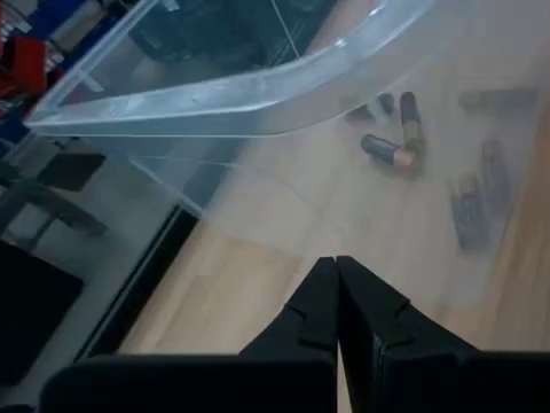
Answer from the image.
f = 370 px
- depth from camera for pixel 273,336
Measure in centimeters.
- 6.2 centimeters
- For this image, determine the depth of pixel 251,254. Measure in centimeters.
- 27.9 centimeters
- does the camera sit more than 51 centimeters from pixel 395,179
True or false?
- False
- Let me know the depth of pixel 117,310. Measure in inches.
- 11.9 inches
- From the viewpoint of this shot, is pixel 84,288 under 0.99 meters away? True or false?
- False
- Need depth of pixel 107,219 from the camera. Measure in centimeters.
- 241.0 centimeters
